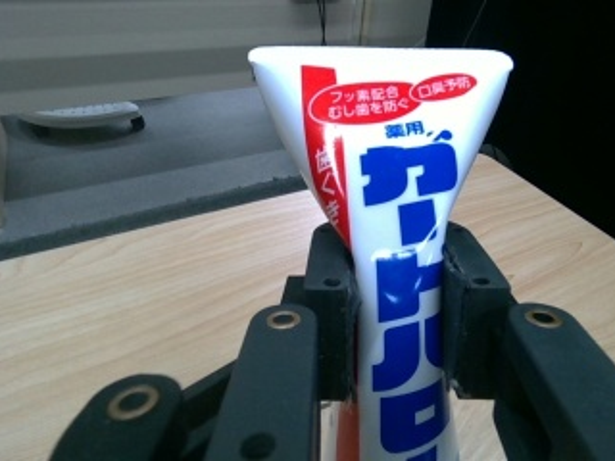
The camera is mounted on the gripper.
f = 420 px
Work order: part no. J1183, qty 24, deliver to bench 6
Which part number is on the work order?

J1183

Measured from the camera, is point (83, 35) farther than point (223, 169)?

No

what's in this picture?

A black gripper holding a white toothpaste tube with Japanese text above a light wood-grain tabletop.

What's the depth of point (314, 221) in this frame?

388 millimeters

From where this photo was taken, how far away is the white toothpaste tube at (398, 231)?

84 millimeters

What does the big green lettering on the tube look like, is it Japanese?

It's Japanese, but blue, not green.

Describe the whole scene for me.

A black two-jaw gripper is pinching a white tube with blue and red Japanese lettering, held upright with its flat flared end at the top. Below it is a light wood-grain surface. Behind that are a grey surface with a pale curved object on it, a light-coloured wall and a dark area on the right.

